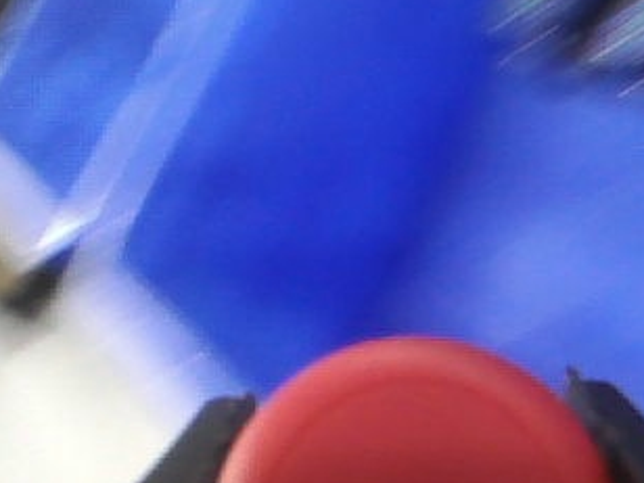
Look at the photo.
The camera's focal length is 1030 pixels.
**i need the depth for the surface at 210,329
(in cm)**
53.2

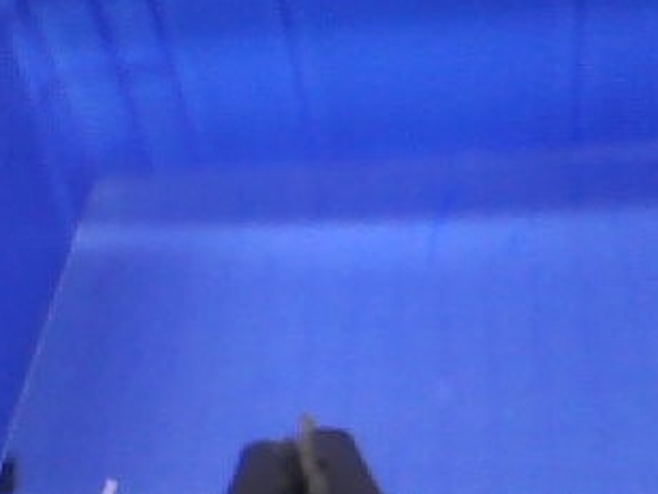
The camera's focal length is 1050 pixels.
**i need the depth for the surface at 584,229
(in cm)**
52.4

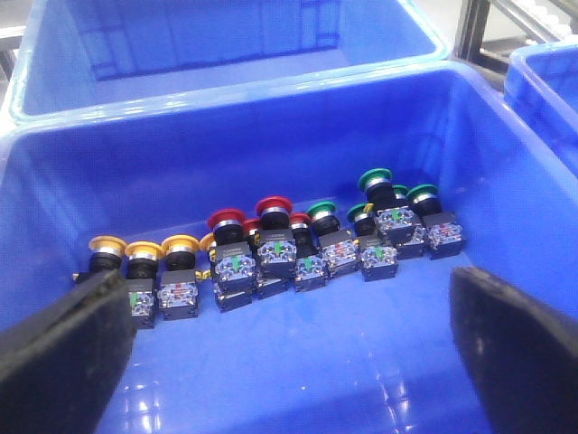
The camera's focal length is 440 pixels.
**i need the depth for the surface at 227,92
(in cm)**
40.2

